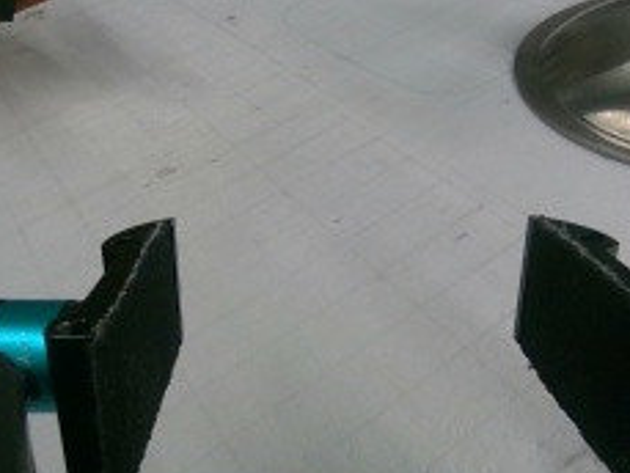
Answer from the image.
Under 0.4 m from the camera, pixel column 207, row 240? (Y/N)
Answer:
Y
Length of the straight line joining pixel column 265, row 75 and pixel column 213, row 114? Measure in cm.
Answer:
I get 3.8 cm.
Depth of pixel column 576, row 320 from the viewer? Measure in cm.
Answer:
Approximately 8.9 cm.
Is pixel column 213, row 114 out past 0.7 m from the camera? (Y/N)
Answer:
N
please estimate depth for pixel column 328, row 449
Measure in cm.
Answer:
16.0 cm, roughly.
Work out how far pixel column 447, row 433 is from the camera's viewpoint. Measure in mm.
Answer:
About 159 mm from the camera.
